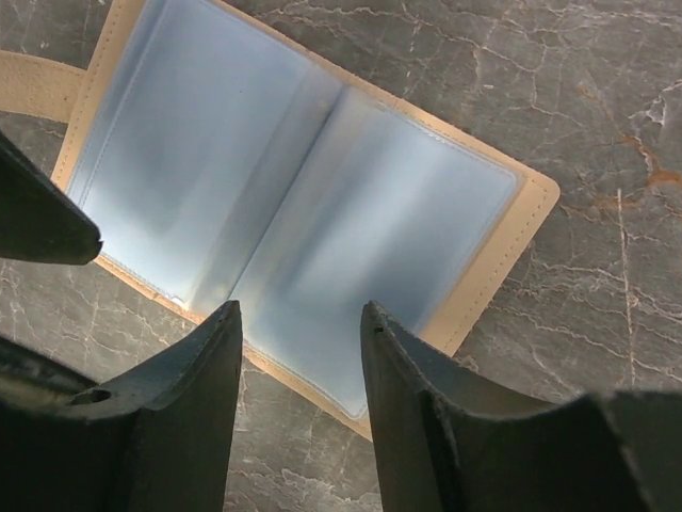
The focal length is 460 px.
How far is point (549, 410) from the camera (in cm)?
4.0
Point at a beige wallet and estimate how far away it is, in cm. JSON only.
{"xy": [362, 143], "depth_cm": 15.6}
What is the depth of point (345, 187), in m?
0.159
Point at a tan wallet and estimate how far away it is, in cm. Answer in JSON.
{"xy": [20, 84], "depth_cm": 16.0}
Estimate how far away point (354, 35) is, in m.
0.154
